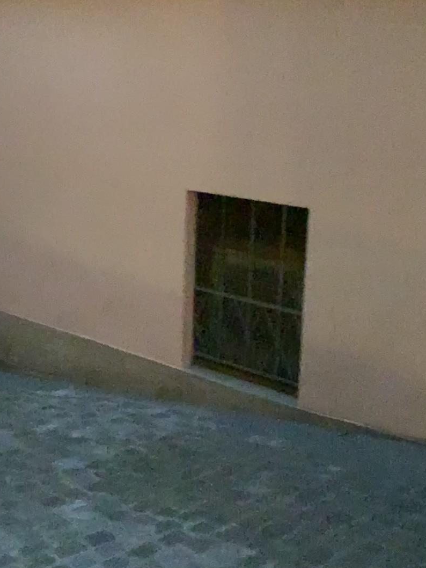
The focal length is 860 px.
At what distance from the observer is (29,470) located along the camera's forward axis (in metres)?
3.65

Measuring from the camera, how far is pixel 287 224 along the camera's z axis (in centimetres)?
396

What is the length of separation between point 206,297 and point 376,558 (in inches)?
79.7

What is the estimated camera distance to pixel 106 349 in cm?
484

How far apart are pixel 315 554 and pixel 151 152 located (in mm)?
2340

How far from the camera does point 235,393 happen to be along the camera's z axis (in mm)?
4373

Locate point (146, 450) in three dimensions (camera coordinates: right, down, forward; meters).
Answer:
(-0.29, 0.73, 3.83)

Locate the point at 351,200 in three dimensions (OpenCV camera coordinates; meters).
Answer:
(0.60, -0.36, 3.66)

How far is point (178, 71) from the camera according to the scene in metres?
4.19

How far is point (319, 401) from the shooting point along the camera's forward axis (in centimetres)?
395

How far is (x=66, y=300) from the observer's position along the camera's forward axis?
501 cm

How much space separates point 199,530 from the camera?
9.79 feet

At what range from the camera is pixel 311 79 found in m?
3.70

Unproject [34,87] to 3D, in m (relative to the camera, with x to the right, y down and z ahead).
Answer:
(-1.02, -1.12, 4.92)
